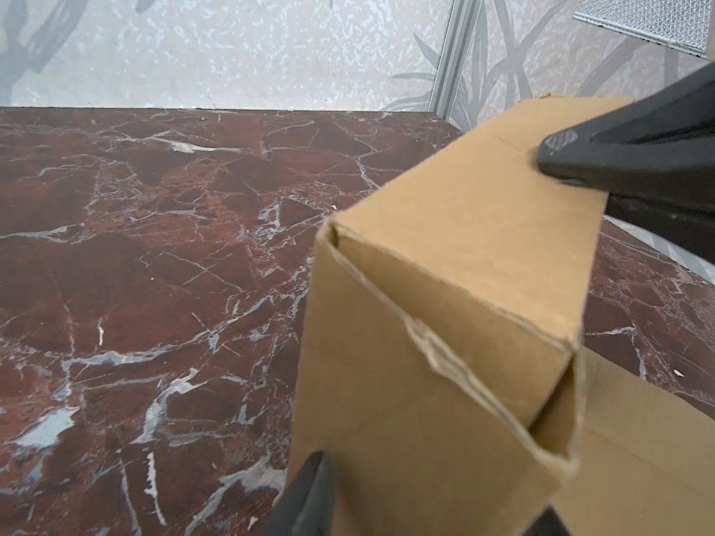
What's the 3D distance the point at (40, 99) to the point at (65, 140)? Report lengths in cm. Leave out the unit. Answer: 11.5
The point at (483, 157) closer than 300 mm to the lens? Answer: Yep.
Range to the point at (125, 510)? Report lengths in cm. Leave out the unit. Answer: 18.3
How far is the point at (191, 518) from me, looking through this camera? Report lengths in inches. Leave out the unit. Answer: 7.2
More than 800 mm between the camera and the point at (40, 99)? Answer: Nope.
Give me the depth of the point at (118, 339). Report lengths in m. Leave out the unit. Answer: 0.246
